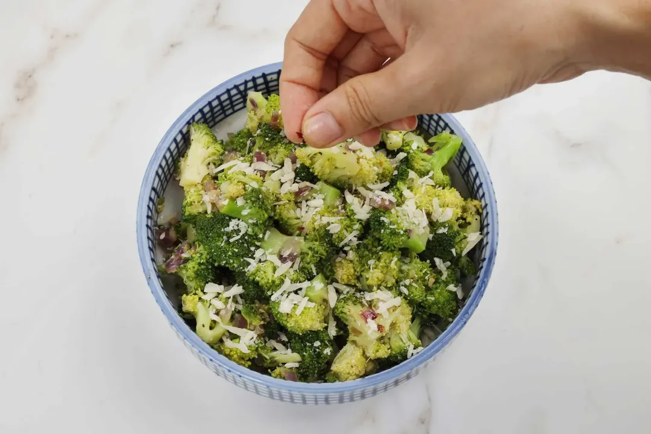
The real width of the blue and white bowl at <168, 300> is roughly 16.3 cm.
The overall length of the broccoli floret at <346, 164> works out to 4.5 cm.
